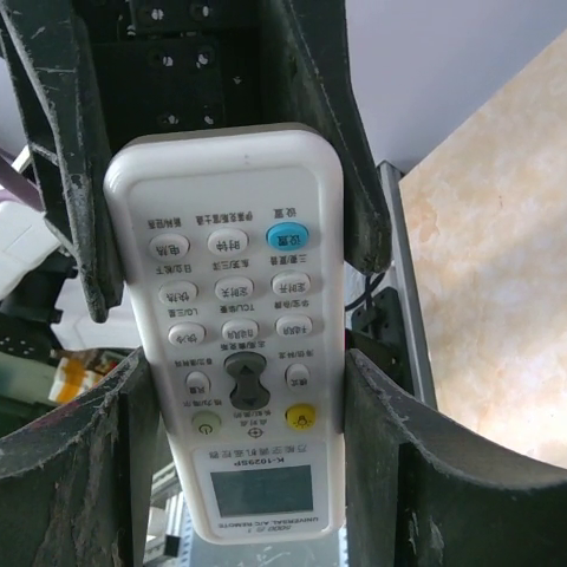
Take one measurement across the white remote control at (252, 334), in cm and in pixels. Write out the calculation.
Real size ~ 4.7 cm
Endpoints: (143, 342), (342, 329)
Size in the image = sqrt((342 - 143)**2 + (342 - 329)**2) = 199 px
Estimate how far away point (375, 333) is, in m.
0.56
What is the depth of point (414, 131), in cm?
65.4
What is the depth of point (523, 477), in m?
0.06
